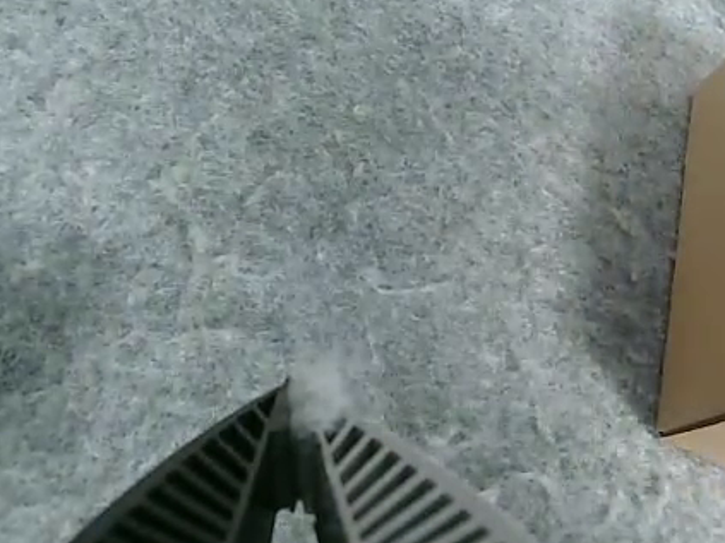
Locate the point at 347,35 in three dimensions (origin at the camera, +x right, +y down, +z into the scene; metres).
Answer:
(-0.005, -0.080, 0.264)

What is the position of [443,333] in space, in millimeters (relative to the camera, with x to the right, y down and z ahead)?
(24, 18, 226)

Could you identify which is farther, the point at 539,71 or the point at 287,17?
the point at 539,71

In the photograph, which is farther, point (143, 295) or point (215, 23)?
point (215, 23)

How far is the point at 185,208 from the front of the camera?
214 mm

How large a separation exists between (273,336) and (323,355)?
0.015 metres

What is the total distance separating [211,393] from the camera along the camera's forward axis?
0.637ft

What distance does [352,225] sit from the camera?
0.759 ft

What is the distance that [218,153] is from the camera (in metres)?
0.226

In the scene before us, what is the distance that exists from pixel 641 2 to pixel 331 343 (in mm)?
217

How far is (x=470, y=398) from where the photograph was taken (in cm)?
22.0

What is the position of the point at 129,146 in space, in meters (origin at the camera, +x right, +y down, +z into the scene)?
(-0.065, -0.035, 0.217)

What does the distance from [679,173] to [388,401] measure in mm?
155

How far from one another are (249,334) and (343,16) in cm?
12.4

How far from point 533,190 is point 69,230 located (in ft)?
0.489

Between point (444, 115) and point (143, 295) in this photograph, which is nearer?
point (143, 295)

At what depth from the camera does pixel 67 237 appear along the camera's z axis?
0.652ft

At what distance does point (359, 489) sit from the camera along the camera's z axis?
0.345 ft

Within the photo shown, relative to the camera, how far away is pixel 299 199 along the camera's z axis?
229mm

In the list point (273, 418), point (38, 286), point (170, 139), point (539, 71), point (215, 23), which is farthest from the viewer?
point (539, 71)

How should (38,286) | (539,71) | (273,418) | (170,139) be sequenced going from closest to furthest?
(273,418) → (38,286) → (170,139) → (539,71)

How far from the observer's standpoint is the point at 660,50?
0.320m

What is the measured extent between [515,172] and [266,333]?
0.109 meters
